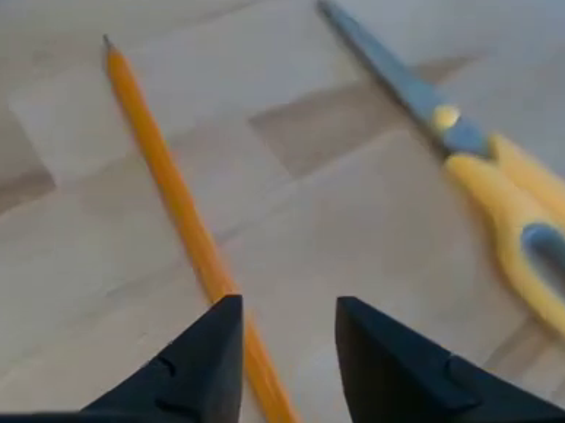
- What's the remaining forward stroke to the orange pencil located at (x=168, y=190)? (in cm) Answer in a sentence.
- Along the gripper's pointing direction, the orange pencil located at (x=168, y=190) lies ahead of the fingertips by 5.4 centimeters.
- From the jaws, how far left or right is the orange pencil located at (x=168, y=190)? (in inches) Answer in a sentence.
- Relative to the jaws, the side-to-side position of the orange pencil located at (x=168, y=190) is 1.5 inches to the left.
